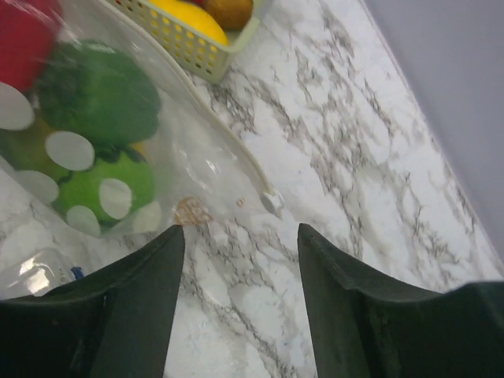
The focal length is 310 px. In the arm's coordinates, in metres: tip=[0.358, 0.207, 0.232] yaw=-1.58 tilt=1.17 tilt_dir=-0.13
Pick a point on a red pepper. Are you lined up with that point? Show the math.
Red pepper: at (30, 23)
Spot straight below the gripper: (193, 259)
Gap right in the picture ≈ -0.119 m
Gap up in the picture ≈ 0.122 m
Picture right, in the arm's axes = (cos(yaw), sin(yaw)) = (cos(-1.58), sin(-1.58)) = (-0.009, -1.000)
Picture up, in the arm's axes = (-sin(yaw), cos(yaw)) = (1.000, -0.009)
Move = gap right · picture right + gap up · picture up = -0.119 · (-0.009, -1.000) + 0.122 · (1.000, -0.009) = (0.123, 0.118) m
Target = tip + move = (0.358, 0.207) + (0.123, 0.118) = (0.481, 0.325) m
Length of the move = √(0.123² + 0.118²) = 0.170 m
Lined up (within 0.02 m)? 0.170 ≥ 0.02, so no
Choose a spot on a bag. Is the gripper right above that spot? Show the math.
Bag: at (111, 137)
Spot straight below the gripper: (193, 259)
Gap right in the picture ≈ -0.074 m
Gap up in the picture ≈ 0.070 m
Picture right, in the arm's axes = (cos(yaw), sin(yaw)) = (cos(-1.58), sin(-1.58)) = (-0.009, -1.000)
Picture up, in the arm's axes = (-sin(yaw), cos(yaw)) = (1.000, -0.009)
Move = gap right · picture right + gap up · picture up = -0.074 · (-0.009, -1.000) + 0.070 · (1.000, -0.009) = (0.071, 0.073) m
Target = tip + move = (0.358, 0.207) + (0.071, 0.073) = (0.429, 0.280) m
Length of the move = √(0.071² + 0.073²) = 0.102 m
Lined up (within 0.02 m)? 0.102 ≥ 0.02, so no
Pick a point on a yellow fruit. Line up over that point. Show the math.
Yellow fruit: at (191, 15)
Spot straight below the gripper: (193, 259)
Gap right in the picture ≈ -0.023 m
Gap up in the picture ≈ 0.278 m
Picture right, in the arm's axes = (cos(yaw), sin(yaw)) = (cos(-1.58), sin(-1.58)) = (-0.009, -1.000)
Picture up, in the arm's axes = (-sin(yaw), cos(yaw)) = (1.000, -0.009)
Move = gap right · picture right + gap up · picture up = -0.023 · (-0.009, -1.000) + 0.278 · (1.000, -0.009) = (0.278, 0.020) m
Target = tip + move = (0.358, 0.207) + (0.278, 0.020) = (0.636, 0.227) m
Length of the move = √(0.278² + 0.020²) = 0.279 m
Lined up to begin with (within 0.02 m)? 0.279 ≥ 0.02, so no
